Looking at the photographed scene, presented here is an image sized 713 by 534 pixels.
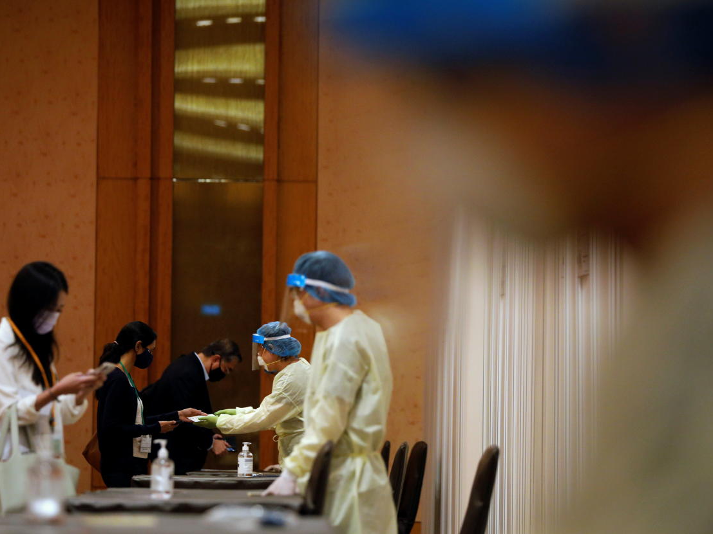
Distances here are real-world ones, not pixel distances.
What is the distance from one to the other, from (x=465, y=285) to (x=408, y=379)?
13.7ft

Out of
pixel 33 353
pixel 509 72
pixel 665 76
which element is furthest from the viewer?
pixel 33 353

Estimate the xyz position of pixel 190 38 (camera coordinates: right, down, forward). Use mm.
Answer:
(-1120, -1549, 12119)

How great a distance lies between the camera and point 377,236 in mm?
11360

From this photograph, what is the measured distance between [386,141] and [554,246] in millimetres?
5304

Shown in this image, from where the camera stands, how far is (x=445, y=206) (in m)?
3.64

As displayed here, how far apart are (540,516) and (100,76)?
9.03 metres

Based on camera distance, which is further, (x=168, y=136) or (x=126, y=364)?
(x=168, y=136)

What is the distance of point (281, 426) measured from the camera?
316 inches

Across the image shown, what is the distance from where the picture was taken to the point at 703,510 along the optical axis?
72.9 inches

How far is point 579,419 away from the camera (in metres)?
2.63

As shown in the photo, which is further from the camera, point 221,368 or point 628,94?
point 221,368

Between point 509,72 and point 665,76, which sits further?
point 509,72

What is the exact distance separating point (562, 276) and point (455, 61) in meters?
0.87

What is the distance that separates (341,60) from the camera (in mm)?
3123

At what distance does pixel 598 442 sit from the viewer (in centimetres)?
213

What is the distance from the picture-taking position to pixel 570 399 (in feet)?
10.2

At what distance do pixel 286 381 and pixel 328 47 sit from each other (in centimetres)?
360

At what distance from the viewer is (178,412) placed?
8488 mm

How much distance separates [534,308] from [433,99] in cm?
208

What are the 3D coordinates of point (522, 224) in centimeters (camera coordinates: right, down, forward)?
(23, -6, 246)

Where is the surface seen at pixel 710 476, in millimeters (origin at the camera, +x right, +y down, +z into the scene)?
(359, 213, 1822)

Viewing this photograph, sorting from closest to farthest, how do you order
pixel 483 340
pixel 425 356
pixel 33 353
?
pixel 33 353, pixel 483 340, pixel 425 356
